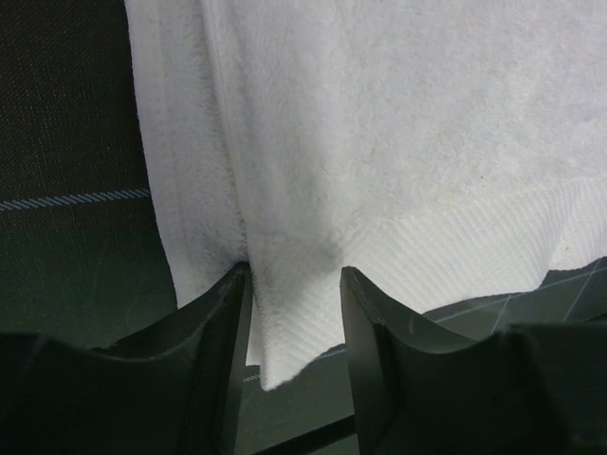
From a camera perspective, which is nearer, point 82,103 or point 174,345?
point 174,345

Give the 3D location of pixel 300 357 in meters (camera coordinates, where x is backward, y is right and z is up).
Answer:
(-0.172, -0.002, -0.059)

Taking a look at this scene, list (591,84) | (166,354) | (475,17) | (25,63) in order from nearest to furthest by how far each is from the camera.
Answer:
(166,354), (25,63), (475,17), (591,84)

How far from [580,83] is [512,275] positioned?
0.107m

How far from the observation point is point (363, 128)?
0.470 feet

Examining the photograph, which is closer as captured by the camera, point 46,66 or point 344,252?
point 46,66

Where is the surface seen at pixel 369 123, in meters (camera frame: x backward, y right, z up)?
(-0.144, 0.025, 0.041)

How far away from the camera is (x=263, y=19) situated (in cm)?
11.0

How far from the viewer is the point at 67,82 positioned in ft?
0.318

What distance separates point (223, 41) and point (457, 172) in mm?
115

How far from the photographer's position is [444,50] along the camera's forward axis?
14.4cm

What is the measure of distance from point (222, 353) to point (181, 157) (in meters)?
0.065

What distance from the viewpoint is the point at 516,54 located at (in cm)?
16.0

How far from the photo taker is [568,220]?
0.728 ft

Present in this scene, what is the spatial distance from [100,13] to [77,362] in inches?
3.67

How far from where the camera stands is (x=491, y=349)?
0.123 feet

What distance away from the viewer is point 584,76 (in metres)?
0.180

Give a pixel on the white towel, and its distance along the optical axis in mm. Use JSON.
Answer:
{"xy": [379, 142], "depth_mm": 148}
